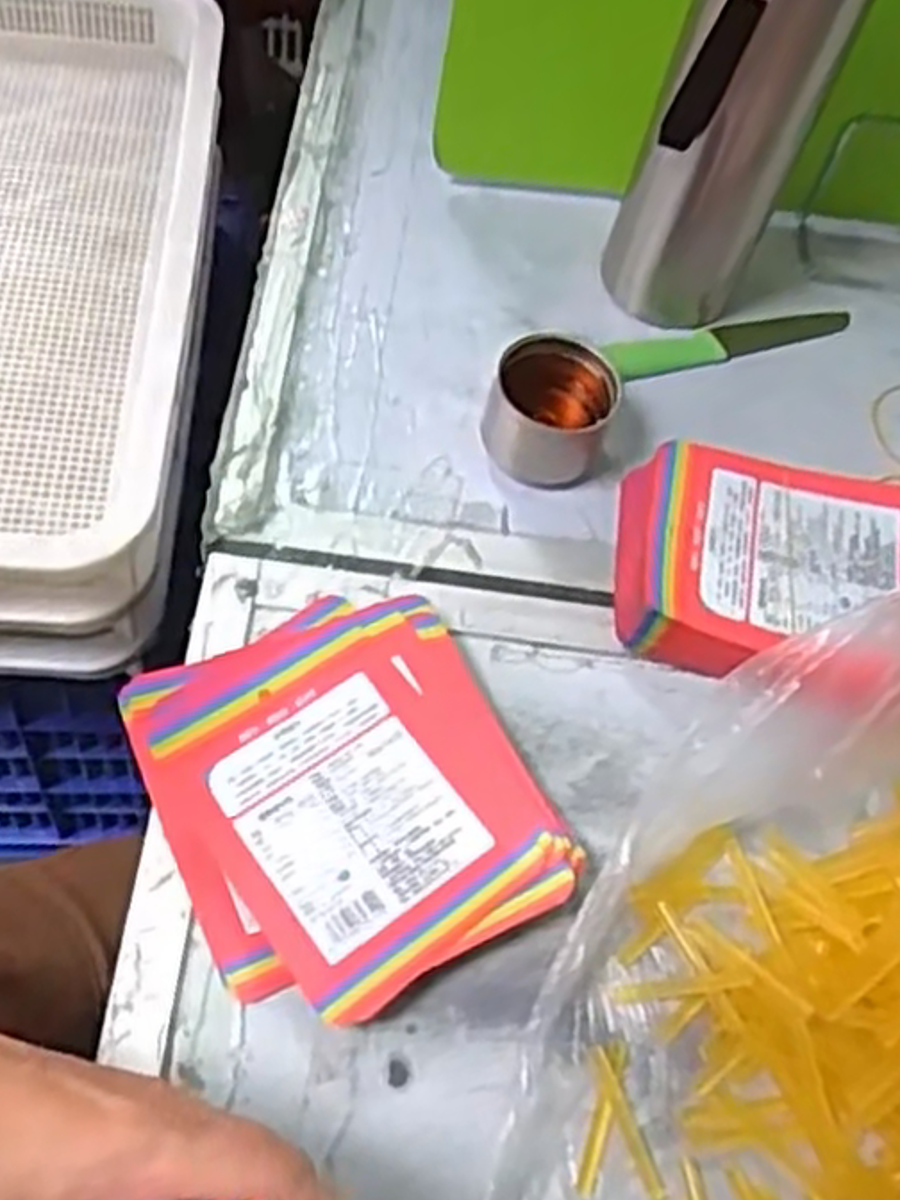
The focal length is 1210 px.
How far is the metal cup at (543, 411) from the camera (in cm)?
61.5
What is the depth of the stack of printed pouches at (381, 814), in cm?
51.4
